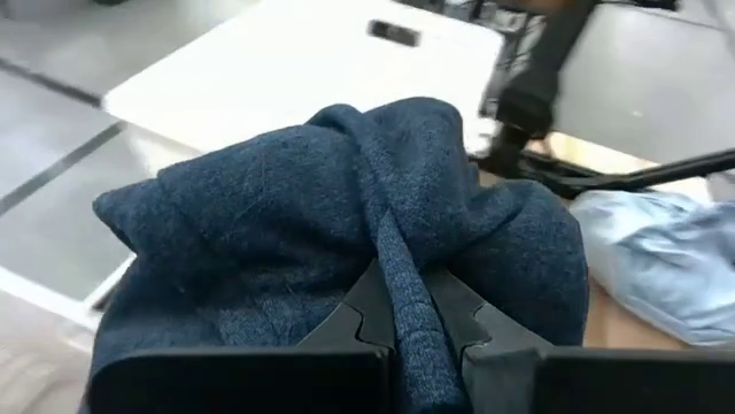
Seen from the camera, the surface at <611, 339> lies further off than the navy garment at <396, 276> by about 379 millimeters.
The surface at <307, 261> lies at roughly 110 millimeters from the camera.
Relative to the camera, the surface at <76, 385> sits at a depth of 353 millimeters.
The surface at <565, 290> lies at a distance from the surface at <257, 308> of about 90 millimeters.
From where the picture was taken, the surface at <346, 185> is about 108 millimeters away.
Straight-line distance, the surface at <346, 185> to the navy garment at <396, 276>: 37 millimeters.
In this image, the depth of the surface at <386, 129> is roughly 119 millimeters.
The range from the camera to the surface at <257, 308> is 113 millimeters.
